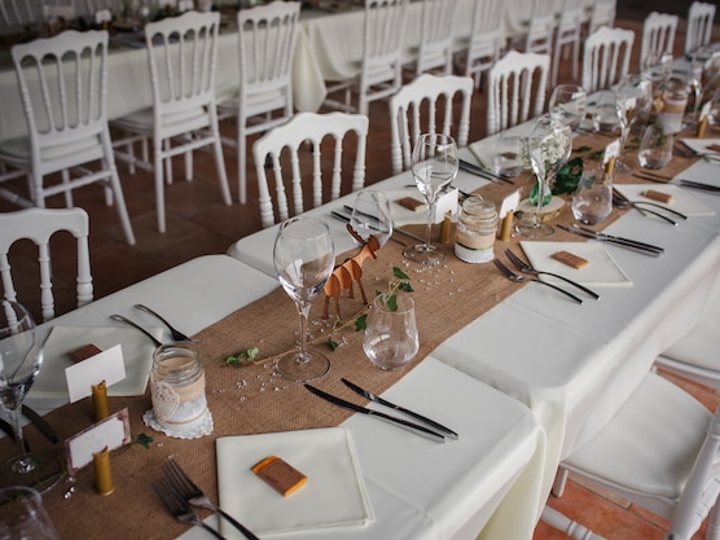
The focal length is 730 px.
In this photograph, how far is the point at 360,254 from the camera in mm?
1349

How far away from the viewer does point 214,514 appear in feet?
3.04

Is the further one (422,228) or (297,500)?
(422,228)

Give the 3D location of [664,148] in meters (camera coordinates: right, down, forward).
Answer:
(0.88, -0.35, 2.11)

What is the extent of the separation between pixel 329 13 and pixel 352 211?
2.78m

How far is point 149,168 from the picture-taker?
3.30 metres

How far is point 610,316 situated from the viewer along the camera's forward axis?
1.38 metres

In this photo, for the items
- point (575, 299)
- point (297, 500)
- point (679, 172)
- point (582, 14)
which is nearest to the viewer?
point (297, 500)

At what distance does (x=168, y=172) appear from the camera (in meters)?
3.77

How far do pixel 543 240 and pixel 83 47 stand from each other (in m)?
1.89

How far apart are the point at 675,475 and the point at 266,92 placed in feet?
8.83

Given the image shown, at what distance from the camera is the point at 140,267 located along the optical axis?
2.99 metres

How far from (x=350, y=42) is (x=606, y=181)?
265 cm

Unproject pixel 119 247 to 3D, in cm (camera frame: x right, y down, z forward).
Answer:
(-103, -9, 314)

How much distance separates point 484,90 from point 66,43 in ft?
11.4

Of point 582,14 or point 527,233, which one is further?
point 582,14

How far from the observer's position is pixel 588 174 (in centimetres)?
176

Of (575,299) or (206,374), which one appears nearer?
(206,374)

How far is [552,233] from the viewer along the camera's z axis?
1.70 meters

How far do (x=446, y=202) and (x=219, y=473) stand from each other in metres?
0.88

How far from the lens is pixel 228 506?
3.07 feet

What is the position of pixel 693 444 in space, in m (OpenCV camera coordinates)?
(0.70, 0.37, 1.54)

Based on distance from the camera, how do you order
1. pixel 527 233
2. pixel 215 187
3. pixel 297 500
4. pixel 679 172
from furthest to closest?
pixel 215 187 → pixel 679 172 → pixel 527 233 → pixel 297 500
